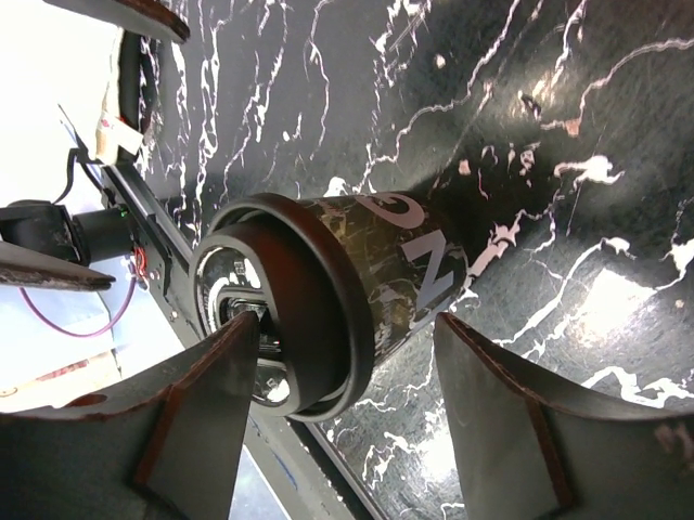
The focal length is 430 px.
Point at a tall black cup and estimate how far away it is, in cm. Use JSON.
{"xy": [343, 276], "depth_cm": 13.3}
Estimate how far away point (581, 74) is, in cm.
15.3
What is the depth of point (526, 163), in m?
0.18
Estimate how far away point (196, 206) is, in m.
0.41
